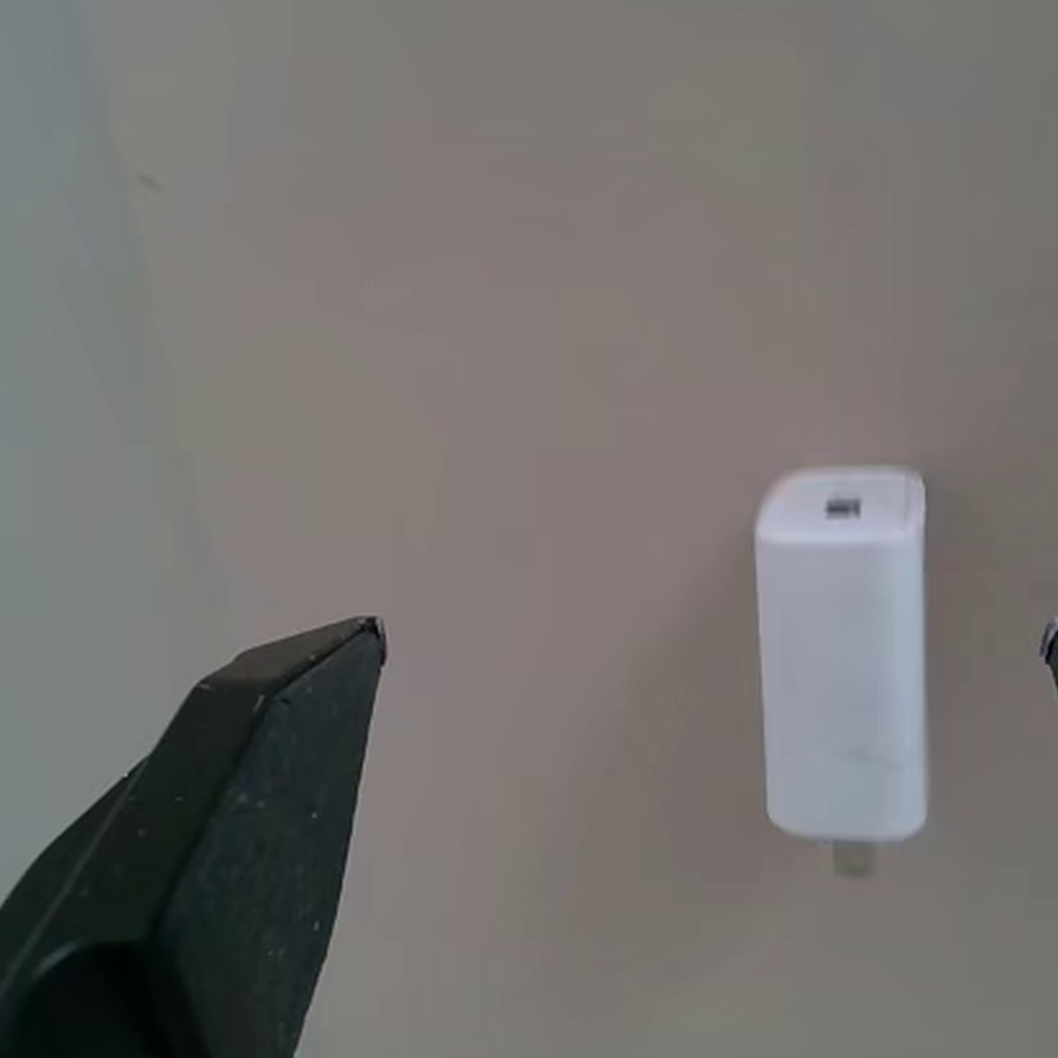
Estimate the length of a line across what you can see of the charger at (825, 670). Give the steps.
Real size ≈ 2.2 cm
Endpoints: (760, 670), (923, 670)
Size in pixels = 923 - 760 = 163 px
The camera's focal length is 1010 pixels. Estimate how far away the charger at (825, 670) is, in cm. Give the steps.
Depth = focal length * real size / size in pixels = 1010 * 2.2 / 163 = 13.6 cm
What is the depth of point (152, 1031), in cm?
6.1
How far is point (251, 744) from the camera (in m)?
0.071
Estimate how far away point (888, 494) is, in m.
0.147
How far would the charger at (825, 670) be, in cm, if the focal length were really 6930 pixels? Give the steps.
Depth = focal length * real size / size in pixels = 6930 * 2.2 / 163 = 93.5 cm
